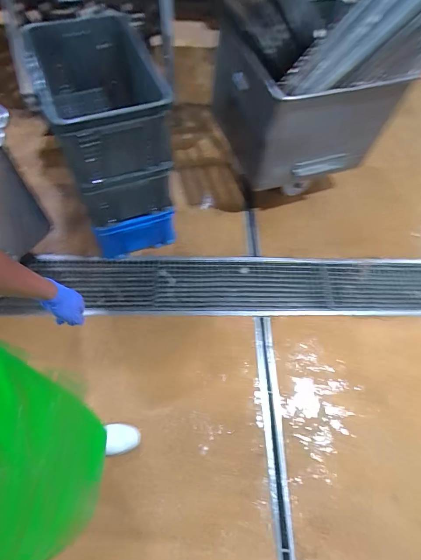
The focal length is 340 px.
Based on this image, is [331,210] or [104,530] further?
[331,210]

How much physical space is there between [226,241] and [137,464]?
37.43 inches

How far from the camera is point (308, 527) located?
1053 mm

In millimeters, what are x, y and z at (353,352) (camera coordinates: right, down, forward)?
(553, 280, 1302)

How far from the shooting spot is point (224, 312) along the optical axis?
1.406 m

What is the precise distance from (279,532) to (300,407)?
1.263ft

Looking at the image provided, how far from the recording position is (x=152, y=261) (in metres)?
1.431

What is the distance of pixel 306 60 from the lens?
1287 millimetres

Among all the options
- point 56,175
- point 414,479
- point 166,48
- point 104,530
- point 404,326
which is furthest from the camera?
point 166,48

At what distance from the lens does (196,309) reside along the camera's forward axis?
1397 mm

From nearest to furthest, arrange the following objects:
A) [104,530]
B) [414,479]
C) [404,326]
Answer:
1. [104,530]
2. [414,479]
3. [404,326]

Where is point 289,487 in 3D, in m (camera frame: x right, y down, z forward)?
(0.259, 0.683, 1.103)

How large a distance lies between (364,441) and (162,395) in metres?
0.726

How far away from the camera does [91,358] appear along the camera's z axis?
119.6cm

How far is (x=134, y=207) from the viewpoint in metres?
1.212

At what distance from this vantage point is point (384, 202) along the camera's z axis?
1699 millimetres

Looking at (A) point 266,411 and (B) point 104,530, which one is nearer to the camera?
(B) point 104,530

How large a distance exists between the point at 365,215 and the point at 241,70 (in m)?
0.845

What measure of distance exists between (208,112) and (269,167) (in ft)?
1.718

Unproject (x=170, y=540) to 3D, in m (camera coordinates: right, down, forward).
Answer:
(-0.120, 0.793, 1.021)

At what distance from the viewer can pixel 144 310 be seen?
4.520ft

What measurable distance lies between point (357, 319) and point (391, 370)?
0.729ft
